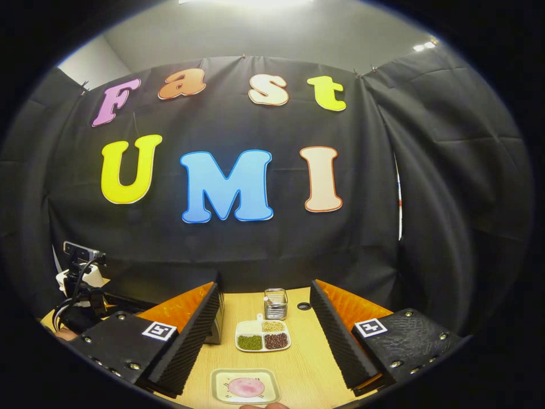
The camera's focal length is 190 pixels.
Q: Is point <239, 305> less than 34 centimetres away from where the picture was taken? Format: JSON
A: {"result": false}
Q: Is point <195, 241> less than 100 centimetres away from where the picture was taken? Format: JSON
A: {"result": true}
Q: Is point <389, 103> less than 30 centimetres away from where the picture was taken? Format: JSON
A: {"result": false}
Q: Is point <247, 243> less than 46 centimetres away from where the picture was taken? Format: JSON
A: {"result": false}
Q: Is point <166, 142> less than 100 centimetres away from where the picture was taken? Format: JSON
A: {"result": true}
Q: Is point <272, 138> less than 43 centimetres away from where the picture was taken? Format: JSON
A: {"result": false}
